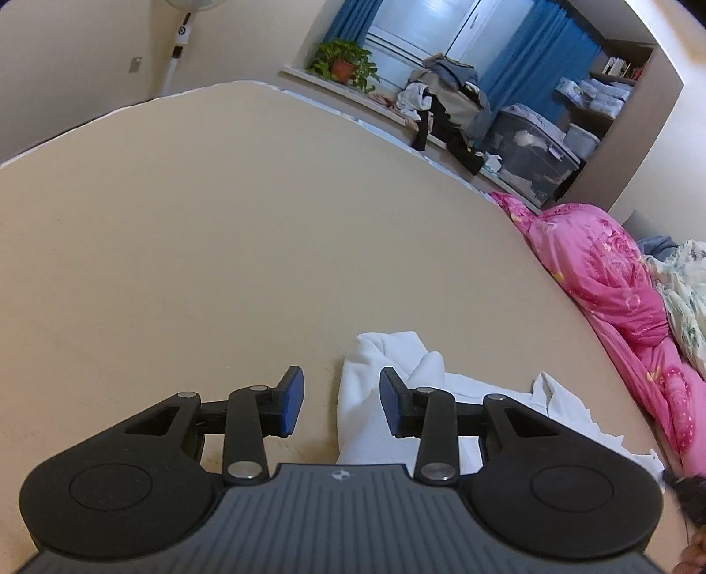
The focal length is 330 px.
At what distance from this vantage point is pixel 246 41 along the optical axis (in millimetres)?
1263

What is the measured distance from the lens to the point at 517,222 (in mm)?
1167

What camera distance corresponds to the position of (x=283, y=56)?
135.3cm

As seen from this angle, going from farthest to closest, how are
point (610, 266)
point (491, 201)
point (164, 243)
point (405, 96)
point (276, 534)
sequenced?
point (405, 96), point (491, 201), point (610, 266), point (164, 243), point (276, 534)

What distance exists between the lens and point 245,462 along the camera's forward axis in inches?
2.52

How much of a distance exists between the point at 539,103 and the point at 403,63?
107.4cm

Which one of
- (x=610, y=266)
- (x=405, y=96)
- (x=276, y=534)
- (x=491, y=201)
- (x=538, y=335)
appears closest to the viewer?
(x=276, y=534)

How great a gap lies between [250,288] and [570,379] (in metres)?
0.554

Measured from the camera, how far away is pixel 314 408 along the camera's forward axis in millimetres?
238

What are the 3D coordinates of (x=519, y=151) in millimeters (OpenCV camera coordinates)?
(1042, -852, 1609)

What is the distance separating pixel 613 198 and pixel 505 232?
53.47 inches

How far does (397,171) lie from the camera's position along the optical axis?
79.7cm

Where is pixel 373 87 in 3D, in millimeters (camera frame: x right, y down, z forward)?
(194, -1291, 1742)

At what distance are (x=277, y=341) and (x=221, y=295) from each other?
0.208 ft

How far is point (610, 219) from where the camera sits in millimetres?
965

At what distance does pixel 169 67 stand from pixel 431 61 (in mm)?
1493

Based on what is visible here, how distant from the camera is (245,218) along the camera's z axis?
0.360 m

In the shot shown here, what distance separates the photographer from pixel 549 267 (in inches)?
37.28

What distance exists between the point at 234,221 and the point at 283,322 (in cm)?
14.2

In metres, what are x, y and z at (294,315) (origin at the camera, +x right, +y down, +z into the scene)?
(-0.043, 0.017, 0.295)

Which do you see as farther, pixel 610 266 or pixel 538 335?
pixel 610 266

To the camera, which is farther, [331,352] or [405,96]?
[405,96]

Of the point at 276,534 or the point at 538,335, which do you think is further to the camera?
the point at 538,335
